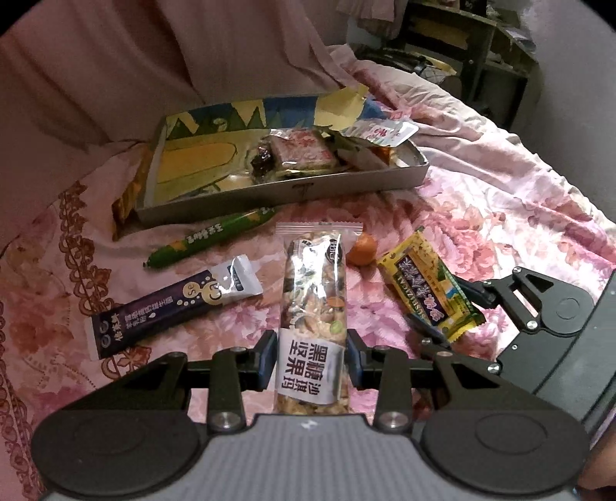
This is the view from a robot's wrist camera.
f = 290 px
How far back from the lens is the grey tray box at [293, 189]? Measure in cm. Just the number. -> 29.6
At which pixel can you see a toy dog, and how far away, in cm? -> not in the image
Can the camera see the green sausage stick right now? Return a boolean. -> true
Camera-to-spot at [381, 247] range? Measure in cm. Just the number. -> 29.9
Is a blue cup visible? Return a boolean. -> false
